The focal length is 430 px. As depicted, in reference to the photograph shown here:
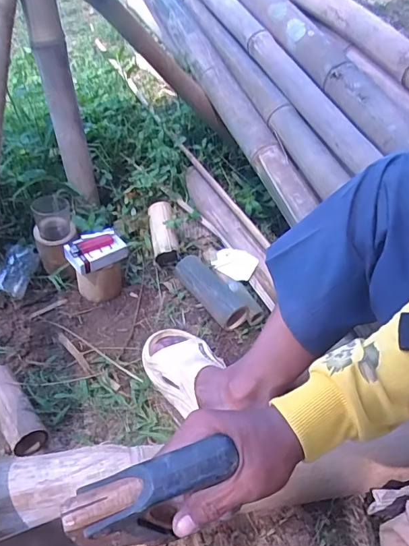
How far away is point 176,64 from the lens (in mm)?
962

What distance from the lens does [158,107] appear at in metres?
1.20

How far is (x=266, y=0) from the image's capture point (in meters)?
0.91

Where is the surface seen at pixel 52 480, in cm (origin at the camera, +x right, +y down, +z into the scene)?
(-16.0, 22.0, 45.1)

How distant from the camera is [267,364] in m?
0.59

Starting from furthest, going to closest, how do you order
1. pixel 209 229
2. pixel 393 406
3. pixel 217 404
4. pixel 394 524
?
pixel 209 229, pixel 217 404, pixel 394 524, pixel 393 406

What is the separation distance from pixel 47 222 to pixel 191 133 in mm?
408

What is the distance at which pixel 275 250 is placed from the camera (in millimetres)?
633

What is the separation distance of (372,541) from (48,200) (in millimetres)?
781

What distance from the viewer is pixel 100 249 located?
79.0 centimetres

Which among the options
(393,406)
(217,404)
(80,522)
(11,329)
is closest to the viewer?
(80,522)

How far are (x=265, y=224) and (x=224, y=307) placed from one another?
0.28 m

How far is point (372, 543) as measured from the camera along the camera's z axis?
569 millimetres

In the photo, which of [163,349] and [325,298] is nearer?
[325,298]

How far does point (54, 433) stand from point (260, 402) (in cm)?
32.1

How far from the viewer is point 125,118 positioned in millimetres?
1033

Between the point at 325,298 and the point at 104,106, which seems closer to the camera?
the point at 325,298

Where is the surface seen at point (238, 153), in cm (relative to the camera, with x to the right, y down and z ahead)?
(8.1, -28.5, 105.6)

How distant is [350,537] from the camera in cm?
57.7

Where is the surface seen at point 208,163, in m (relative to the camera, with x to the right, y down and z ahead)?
(0.010, -0.256, 1.036)

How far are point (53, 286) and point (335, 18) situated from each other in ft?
2.47

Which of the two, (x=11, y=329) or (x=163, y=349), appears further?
(x=11, y=329)

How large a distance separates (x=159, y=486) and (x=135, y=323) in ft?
1.79
